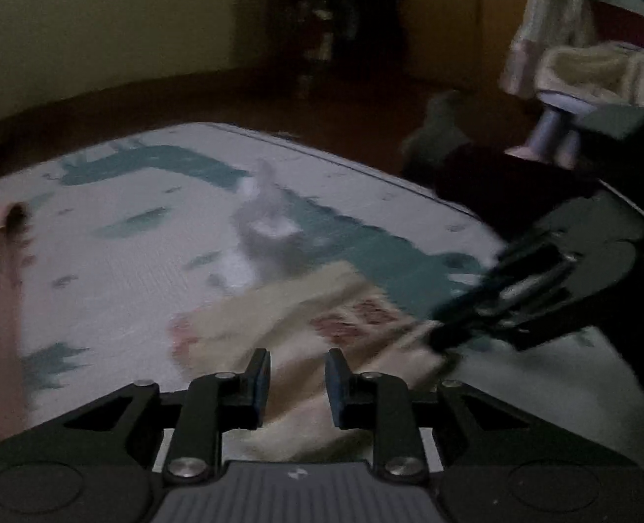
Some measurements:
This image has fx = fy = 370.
Next, the distance between the surface at (x=399, y=123) and the surface at (x=38, y=387). Round it.
Answer: Approx. 103 cm.
Measure the surface at (x=179, y=424) to the surface at (x=512, y=433), straight line. Round it.
Answer: Approx. 7 cm.
Does the surface at (x=38, y=387) appear closer to the camera than the surface at (x=101, y=59) in this picture?
Answer: Yes.
Depth-wise, which is further back, the surface at (x=399, y=123) or the surface at (x=179, y=424)?
Answer: The surface at (x=399, y=123).
Tell me whether the surface at (x=512, y=433) is closer to the camera than the surface at (x=569, y=74).
Answer: Yes.
How far does the surface at (x=347, y=384) lie from the point of view of this shot? Round it.
Answer: Approx. 11 cm.
In three-dimensional space, how far apart are the surface at (x=569, y=74) and the surface at (x=347, y=384)? Round it.
Answer: Approx. 85 cm.
